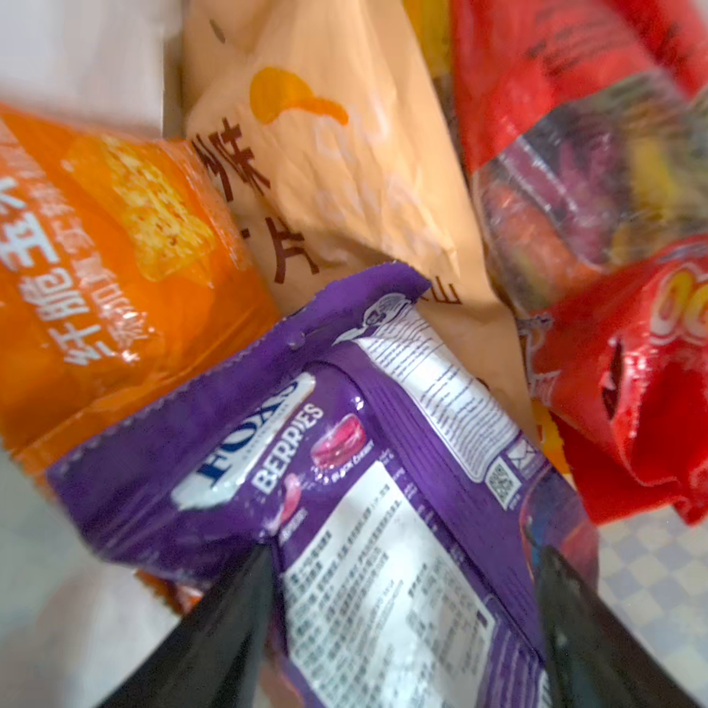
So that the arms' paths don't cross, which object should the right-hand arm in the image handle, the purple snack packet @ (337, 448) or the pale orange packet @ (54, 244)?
the purple snack packet
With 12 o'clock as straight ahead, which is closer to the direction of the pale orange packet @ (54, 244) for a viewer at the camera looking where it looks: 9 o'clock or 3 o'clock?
9 o'clock
